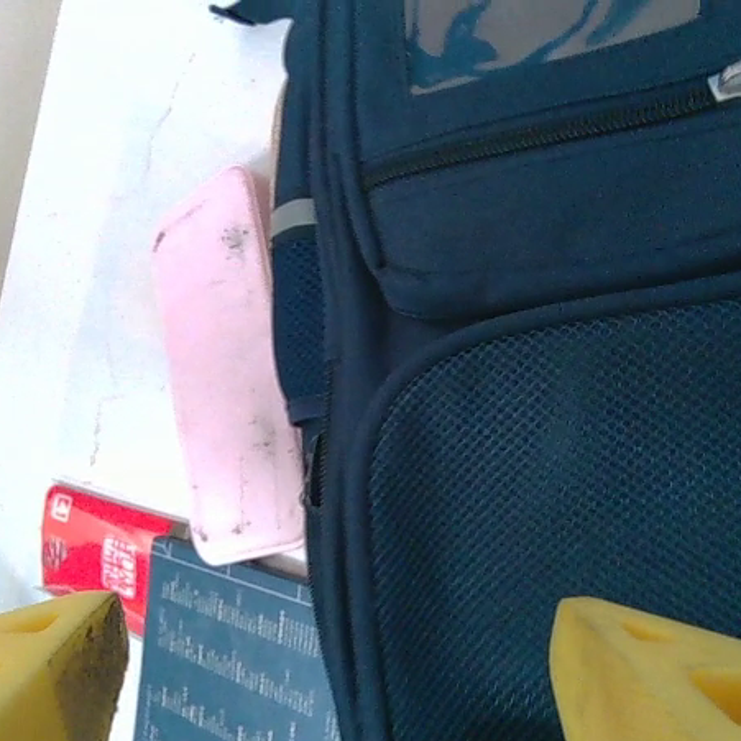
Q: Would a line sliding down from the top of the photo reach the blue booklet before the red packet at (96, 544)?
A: no
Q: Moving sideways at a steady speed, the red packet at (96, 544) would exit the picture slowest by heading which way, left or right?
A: right
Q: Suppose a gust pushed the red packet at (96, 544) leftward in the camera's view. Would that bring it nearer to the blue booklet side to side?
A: no
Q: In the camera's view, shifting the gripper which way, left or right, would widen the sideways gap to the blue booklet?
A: right
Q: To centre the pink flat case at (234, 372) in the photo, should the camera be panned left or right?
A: left
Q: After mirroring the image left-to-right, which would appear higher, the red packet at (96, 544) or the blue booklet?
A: the red packet
